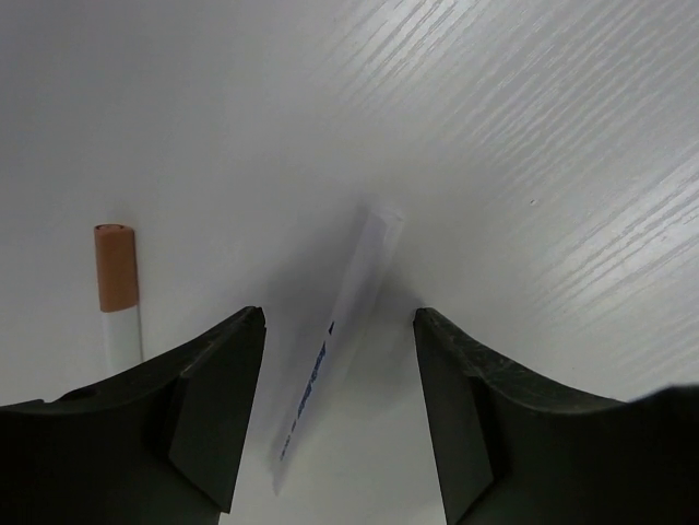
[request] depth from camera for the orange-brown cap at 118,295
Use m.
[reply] ~0.154 m
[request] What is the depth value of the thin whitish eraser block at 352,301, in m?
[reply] ~0.148 m
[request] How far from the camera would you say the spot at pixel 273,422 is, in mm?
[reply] ~169 mm
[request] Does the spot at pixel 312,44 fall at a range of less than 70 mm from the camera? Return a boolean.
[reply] false
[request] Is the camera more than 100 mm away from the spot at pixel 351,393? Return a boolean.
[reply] true
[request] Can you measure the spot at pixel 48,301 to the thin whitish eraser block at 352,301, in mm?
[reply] ~121 mm
